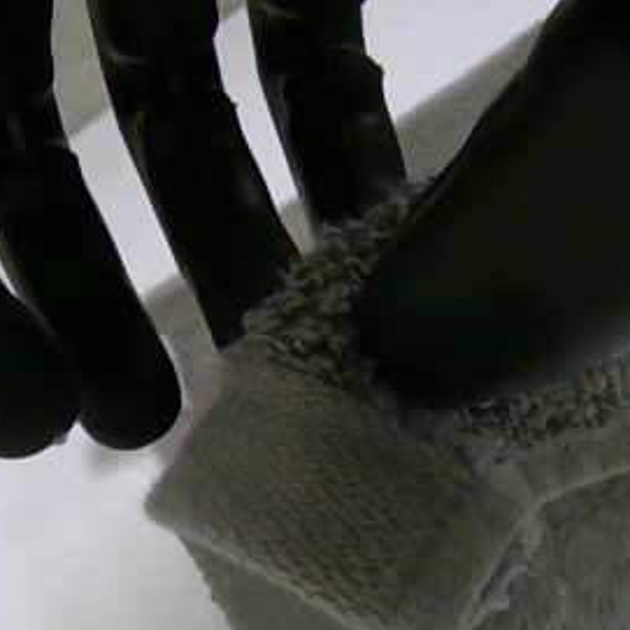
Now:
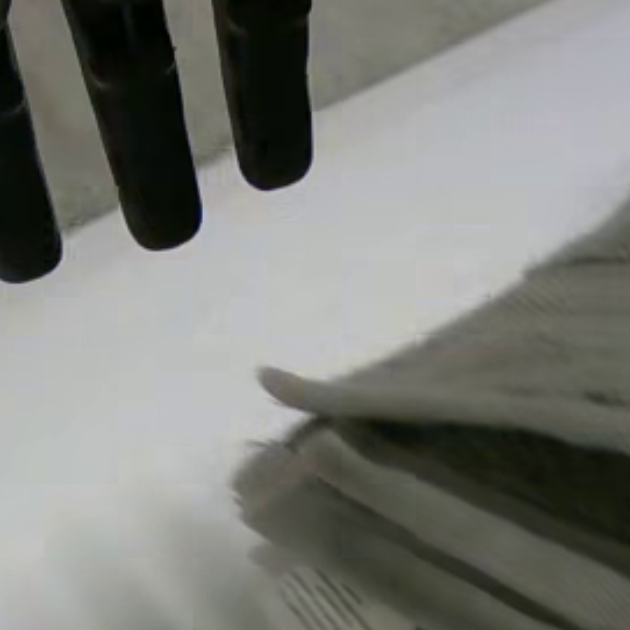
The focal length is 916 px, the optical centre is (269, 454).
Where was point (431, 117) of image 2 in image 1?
out of view
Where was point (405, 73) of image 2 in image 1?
out of view
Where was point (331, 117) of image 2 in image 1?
out of view
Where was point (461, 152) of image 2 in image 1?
out of view
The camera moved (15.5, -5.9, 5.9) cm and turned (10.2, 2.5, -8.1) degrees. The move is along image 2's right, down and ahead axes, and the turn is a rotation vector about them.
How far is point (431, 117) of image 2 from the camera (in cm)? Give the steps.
In image 1: out of view, so can't triangulate
Depth: about 60.0 cm
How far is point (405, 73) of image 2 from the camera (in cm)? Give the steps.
In image 1: out of view, so can't triangulate
Depth: about 77.2 cm
